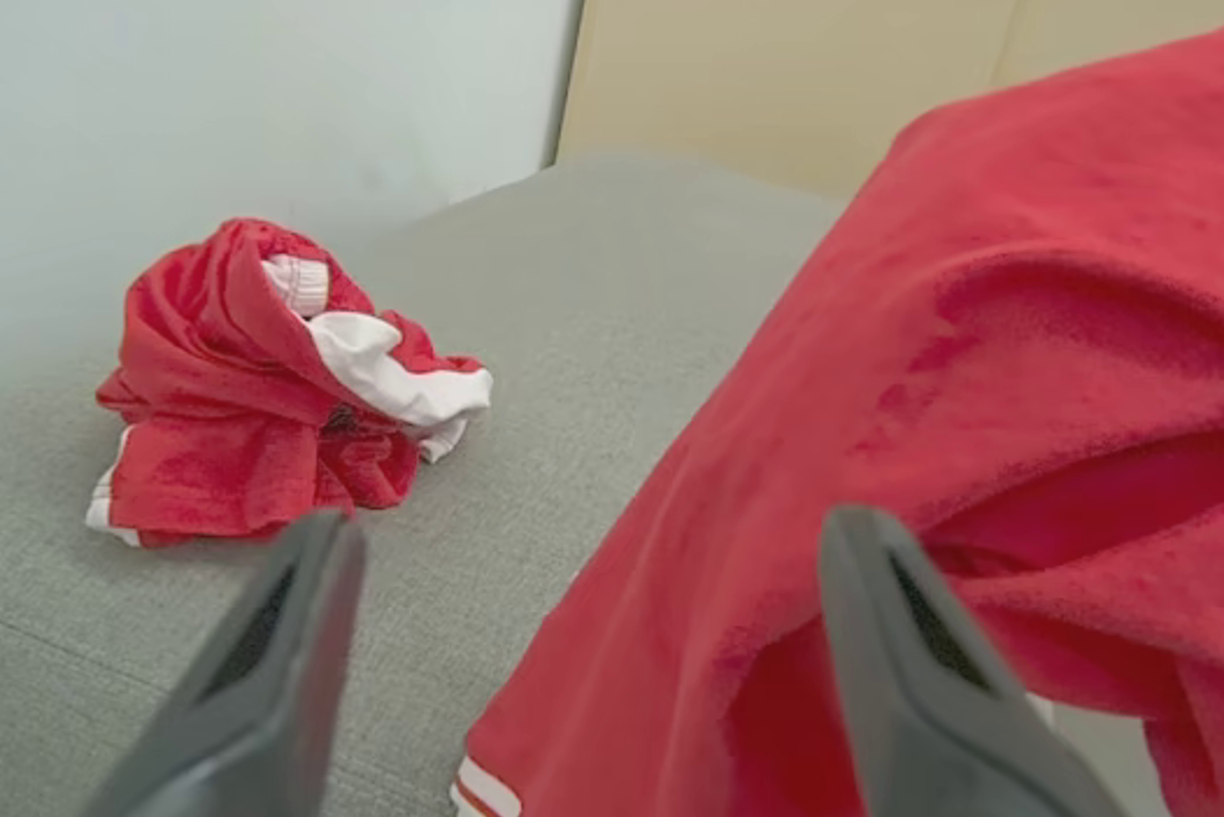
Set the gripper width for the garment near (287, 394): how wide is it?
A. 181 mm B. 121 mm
B. 121 mm
